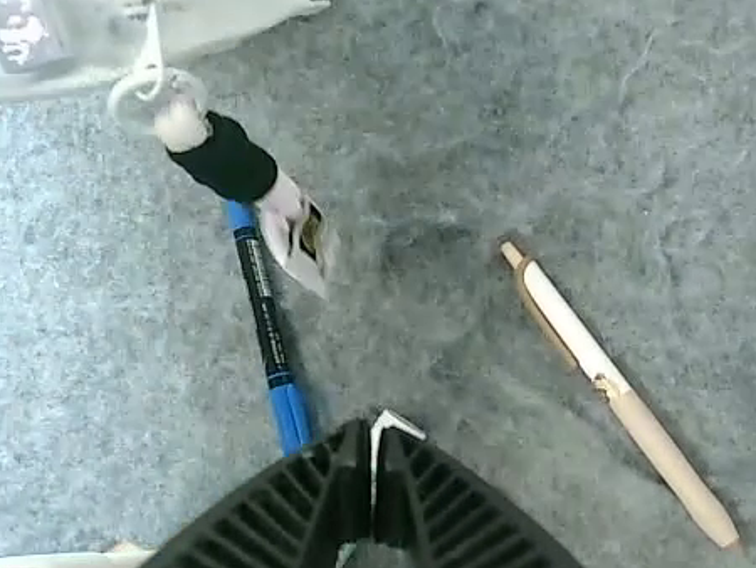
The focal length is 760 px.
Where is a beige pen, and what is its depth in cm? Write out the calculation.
Position in the image: (612, 397)
Opposite edges: (501, 244), (733, 547)
Size in the image = sqrt((733 - 501)^2 + (547 - 244)^2) = 382 px
Actual size: about 14.2 cm
Depth = focal length * actual size / size in the image = 760 * 14.2 / 382 = 28.3 cm
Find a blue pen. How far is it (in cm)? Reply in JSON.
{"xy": [267, 347], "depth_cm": 32.3}
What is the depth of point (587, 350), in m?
0.288
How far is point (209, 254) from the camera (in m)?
0.348
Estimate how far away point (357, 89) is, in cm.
34.1
